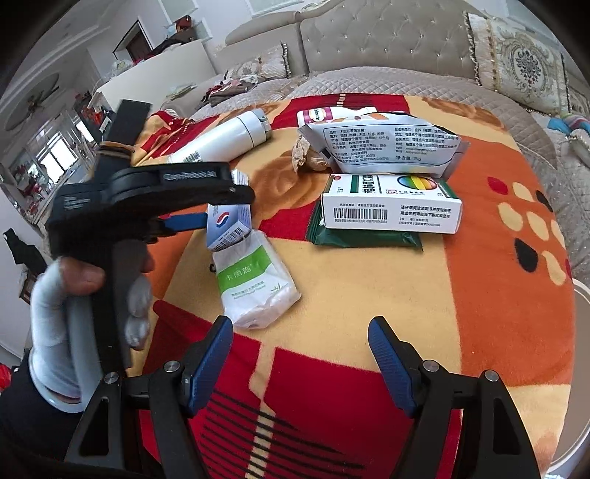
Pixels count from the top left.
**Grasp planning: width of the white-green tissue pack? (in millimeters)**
About 52 mm

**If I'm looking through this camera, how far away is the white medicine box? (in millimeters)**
About 141 mm

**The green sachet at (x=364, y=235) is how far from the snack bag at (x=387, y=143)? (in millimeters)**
About 74 mm

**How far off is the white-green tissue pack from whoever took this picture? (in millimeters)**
About 160 mm

